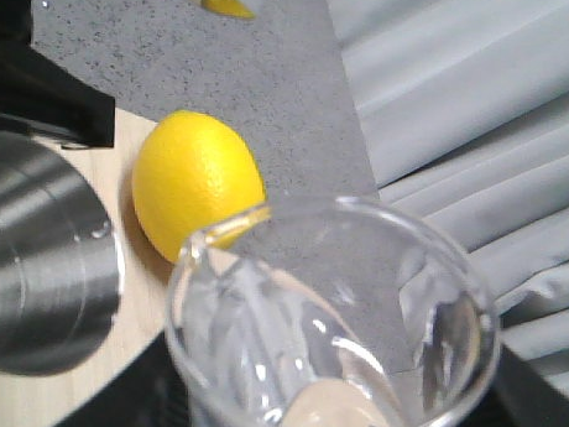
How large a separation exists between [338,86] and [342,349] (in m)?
0.605

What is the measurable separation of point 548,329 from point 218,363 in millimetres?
499

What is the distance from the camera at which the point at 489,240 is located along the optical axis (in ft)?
2.005

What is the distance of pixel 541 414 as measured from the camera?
0.078 meters

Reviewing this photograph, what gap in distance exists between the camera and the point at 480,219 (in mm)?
600

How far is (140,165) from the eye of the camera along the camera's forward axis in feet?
1.010

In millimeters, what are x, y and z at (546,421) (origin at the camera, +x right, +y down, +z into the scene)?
(33, 26, 76)

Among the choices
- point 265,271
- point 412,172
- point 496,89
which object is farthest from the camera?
point 412,172

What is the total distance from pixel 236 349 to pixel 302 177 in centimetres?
43.3

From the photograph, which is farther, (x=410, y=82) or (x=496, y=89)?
(x=410, y=82)

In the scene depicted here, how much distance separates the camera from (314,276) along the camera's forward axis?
0.374 ft

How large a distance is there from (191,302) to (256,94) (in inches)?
17.44

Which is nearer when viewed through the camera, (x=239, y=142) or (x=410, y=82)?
(x=239, y=142)

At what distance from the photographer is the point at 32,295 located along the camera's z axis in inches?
5.14

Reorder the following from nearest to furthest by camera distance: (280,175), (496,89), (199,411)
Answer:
(199,411) < (280,175) < (496,89)

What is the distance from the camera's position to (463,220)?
1.996ft

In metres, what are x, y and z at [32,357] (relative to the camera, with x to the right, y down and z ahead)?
(-0.047, 0.027, 0.121)

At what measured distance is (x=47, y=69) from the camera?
0.176 metres

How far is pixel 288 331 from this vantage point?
119 mm

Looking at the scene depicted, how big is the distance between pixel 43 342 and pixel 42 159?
0.037 metres

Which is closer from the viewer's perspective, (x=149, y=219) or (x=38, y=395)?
(x=38, y=395)

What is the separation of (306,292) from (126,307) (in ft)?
0.677

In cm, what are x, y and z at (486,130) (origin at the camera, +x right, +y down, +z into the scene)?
(21.7, -8.9, 63.4)
